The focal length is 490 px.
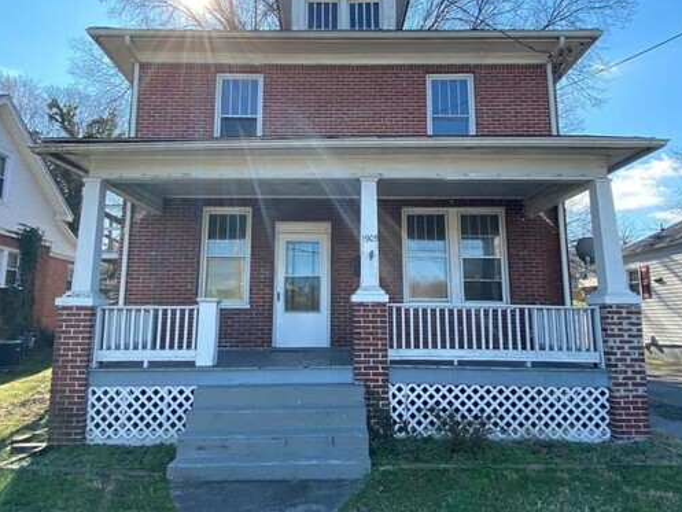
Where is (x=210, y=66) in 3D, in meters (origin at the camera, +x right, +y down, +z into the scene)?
(-2.44, -3.55, 8.99)

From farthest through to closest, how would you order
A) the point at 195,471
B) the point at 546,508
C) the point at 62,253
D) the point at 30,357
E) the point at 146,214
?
the point at 62,253 → the point at 30,357 → the point at 146,214 → the point at 195,471 → the point at 546,508

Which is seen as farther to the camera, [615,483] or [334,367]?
[334,367]

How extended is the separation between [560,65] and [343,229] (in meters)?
5.20

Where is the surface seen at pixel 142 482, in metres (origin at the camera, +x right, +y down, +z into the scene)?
(-2.05, 2.32, 5.13)

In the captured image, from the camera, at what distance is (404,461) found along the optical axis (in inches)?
223

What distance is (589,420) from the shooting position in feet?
21.8

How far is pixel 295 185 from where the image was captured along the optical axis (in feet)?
26.0

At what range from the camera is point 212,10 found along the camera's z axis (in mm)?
18328

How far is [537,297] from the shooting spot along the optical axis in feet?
28.3

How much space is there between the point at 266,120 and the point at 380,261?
3.33 metres

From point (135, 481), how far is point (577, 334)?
585 cm

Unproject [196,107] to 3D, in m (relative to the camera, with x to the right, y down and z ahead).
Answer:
(-2.65, -2.73, 8.86)

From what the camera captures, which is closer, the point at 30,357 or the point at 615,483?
the point at 615,483

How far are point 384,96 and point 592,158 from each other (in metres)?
3.84

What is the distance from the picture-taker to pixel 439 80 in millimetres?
9072

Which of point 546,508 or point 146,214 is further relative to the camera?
point 146,214

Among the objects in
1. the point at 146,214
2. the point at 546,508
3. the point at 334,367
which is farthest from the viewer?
the point at 146,214

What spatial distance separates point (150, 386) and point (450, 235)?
549cm

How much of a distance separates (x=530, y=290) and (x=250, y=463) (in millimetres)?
5641

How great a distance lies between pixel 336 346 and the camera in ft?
28.3

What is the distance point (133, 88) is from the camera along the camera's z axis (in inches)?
353

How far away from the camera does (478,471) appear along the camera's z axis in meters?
5.37
